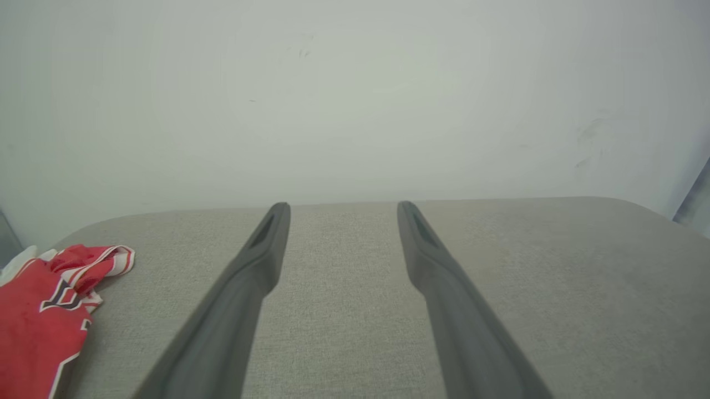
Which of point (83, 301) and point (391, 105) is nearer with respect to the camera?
point (83, 301)

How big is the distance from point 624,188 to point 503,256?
2.486ft

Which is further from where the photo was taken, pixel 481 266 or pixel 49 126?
pixel 49 126

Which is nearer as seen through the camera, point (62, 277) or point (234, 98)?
point (62, 277)

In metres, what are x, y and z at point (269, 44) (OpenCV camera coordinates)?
(-0.157, -0.276, 0.507)

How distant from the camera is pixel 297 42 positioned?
513 mm

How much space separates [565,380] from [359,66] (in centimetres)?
55.3

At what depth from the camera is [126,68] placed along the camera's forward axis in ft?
1.602

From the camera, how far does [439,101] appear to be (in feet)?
1.951

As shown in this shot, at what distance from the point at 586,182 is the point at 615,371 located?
702 mm

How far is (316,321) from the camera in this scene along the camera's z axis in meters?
0.257

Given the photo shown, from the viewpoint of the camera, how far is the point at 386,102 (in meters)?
0.580

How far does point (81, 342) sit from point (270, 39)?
0.511 meters

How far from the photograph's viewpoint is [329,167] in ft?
2.044

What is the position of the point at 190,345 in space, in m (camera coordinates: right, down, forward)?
(-0.035, 0.034, 0.057)

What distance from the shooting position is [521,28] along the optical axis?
557 millimetres

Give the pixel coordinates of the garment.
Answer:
(38,316)

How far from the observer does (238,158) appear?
1.921 ft
